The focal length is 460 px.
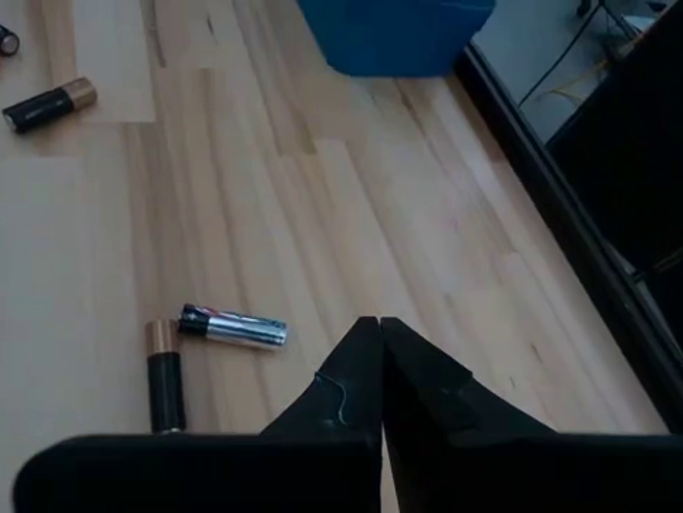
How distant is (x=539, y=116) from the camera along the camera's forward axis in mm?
1931

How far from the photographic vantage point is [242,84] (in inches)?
12.35

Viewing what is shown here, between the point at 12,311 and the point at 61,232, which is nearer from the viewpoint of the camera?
the point at 12,311

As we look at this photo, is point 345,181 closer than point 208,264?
No

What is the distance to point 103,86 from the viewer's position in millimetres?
276

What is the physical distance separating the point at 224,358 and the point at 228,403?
2.1 cm

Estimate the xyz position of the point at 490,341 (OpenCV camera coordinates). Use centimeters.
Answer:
(8.4, 4.8, 26.1)

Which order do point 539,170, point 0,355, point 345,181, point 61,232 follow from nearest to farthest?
point 0,355
point 61,232
point 345,181
point 539,170

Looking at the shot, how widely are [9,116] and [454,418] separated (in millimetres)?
271

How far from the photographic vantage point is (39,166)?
9.27 inches

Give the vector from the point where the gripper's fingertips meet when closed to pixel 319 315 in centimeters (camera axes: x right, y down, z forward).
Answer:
(-2.0, 1.2, 12.9)

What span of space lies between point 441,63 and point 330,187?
6.46 inches

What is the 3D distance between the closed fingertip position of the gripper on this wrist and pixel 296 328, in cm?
12.7

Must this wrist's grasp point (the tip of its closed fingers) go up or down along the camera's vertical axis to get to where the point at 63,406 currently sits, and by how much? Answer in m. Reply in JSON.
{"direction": "down", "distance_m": 0.042}

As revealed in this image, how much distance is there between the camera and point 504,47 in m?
2.17

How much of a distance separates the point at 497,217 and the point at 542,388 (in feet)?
0.39

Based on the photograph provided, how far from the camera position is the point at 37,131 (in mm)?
246

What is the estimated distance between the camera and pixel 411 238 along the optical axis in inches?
11.23

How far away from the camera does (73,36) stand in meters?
0.29

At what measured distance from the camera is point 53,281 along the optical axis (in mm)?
207

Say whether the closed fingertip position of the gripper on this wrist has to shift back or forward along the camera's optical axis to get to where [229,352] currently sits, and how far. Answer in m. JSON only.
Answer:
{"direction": "forward", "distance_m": 0.105}

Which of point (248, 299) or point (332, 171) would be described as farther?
point (332, 171)

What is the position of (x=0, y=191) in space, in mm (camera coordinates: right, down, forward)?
(-168, -32, 222)

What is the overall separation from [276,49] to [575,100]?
213.1 centimetres

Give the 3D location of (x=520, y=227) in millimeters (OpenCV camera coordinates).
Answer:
(123, -20, 319)

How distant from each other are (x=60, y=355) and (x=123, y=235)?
65 millimetres

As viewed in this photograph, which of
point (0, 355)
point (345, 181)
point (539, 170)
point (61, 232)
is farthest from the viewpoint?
point (539, 170)
